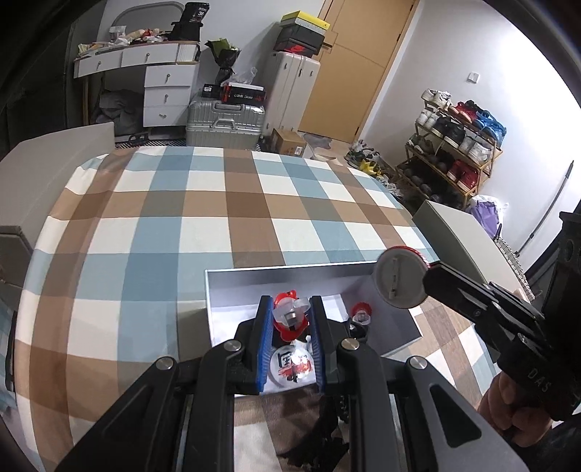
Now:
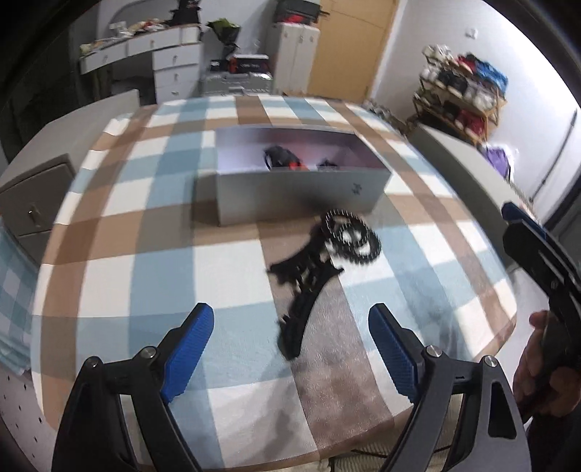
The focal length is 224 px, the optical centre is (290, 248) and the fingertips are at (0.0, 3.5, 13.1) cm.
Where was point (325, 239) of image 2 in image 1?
[338, 415]
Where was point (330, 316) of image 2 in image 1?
out of view
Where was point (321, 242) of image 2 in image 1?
[334, 419]
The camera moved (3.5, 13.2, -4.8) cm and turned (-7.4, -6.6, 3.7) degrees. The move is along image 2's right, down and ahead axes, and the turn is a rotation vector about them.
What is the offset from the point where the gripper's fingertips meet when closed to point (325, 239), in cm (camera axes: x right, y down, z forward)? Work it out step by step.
Match in image 1: (338, 415)
Lens distortion: too large to triangulate
Depth ≈ 21.4 cm
Right of the camera = (x - centre x) * depth / focal length = (325 - 290) * 21.4 / 224 = 3.3 cm
Down from the camera = (y - centre y) * depth / focal length = (239 - 248) * 21.4 / 224 = -0.9 cm
From the fingertips = (right, down, depth) - fingertips = (3.3, -0.9, 21.4) - (0.0, 3.5, 13.1) = (3.3, -4.4, 8.3) cm
Is that point where the fingertips would close? no
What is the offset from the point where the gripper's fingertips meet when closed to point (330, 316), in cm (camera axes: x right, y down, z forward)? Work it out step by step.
Match in image 1: out of view, so can't triangulate
Depth ≈ 17.7 cm
Right of the camera ≈ 3.2 cm
Down from the camera ≈ 5.6 cm
From the fingertips = (right, down, depth) - fingertips = (3.2, 5.6, 17.7) - (0.0, 3.5, 13.1) = (3.2, 2.1, 4.6) cm
Is that point where the fingertips would close? no
